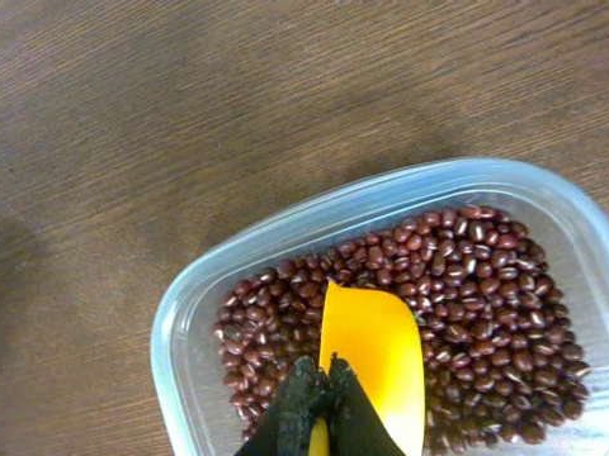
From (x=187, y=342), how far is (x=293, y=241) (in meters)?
0.058

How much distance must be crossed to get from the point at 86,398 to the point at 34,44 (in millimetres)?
221

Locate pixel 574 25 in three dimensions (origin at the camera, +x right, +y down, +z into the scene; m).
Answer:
(0.123, -0.092, 0.179)

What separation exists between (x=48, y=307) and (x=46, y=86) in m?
0.137

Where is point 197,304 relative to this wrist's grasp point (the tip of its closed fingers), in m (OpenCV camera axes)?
(-0.045, -0.006, 0.063)

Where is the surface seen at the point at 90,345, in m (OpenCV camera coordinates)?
(-0.127, 0.070, 0.252)

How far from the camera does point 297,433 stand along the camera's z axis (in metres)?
0.061

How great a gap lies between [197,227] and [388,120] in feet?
0.386

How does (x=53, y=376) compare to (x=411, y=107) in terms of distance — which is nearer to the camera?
(x=411, y=107)

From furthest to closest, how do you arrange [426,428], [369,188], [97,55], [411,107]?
[97,55], [411,107], [426,428], [369,188]

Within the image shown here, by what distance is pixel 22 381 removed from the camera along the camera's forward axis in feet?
0.872

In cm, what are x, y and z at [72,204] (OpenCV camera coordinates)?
(-14.0, -1.4, 25.6)

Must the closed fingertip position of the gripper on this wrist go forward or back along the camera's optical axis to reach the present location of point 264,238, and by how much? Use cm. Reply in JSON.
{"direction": "forward", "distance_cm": 5.1}

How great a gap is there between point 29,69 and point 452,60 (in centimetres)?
25.4

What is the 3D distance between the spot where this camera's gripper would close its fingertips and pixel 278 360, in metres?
0.082

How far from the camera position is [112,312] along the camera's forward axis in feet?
0.811

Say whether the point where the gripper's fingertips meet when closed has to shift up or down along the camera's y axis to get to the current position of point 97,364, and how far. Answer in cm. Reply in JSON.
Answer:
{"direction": "down", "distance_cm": 4.6}

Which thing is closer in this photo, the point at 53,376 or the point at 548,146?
the point at 548,146

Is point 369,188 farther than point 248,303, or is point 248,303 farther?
point 248,303

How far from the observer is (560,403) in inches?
5.60

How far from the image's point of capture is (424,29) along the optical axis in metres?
0.198

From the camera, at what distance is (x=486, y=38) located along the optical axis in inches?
7.46

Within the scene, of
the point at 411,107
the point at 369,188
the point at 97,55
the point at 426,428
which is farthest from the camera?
the point at 97,55

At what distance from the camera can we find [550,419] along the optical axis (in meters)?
0.142

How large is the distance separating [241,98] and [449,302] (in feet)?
0.492

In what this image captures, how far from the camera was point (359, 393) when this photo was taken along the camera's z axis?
7.3 centimetres

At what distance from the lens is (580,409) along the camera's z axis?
5.41 inches
